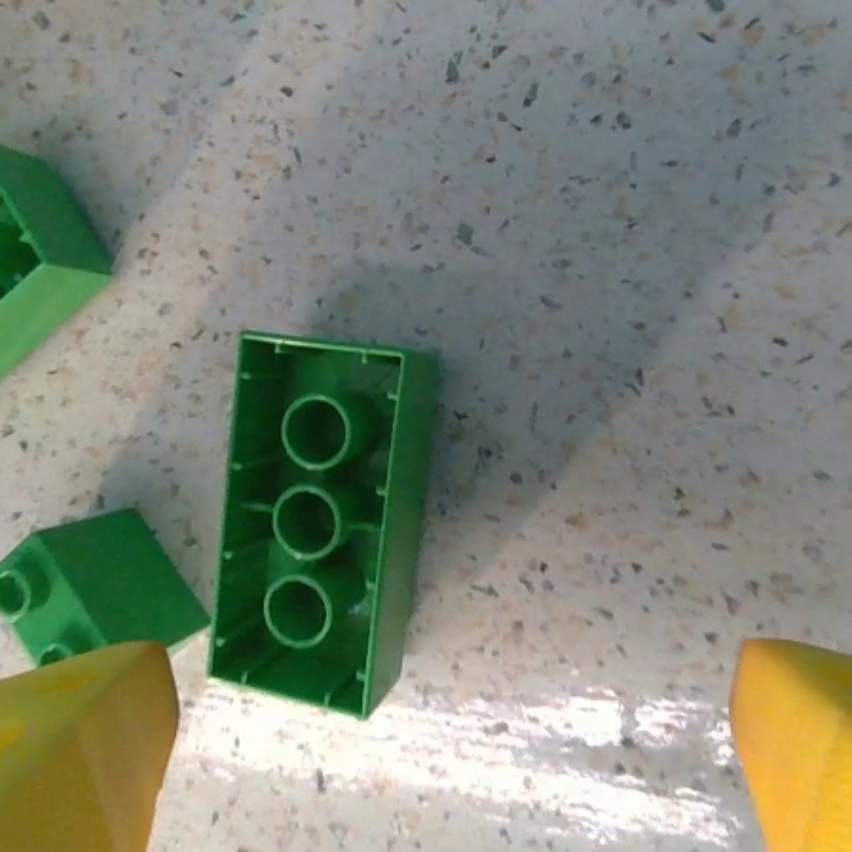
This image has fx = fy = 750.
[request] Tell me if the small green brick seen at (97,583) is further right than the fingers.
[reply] No
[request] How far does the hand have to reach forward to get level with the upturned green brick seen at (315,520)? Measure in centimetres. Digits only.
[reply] 4.5
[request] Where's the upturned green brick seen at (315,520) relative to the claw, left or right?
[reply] left
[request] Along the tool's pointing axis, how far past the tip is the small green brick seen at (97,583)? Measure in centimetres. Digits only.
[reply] 4.3
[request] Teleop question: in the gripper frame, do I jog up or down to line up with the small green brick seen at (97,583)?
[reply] down
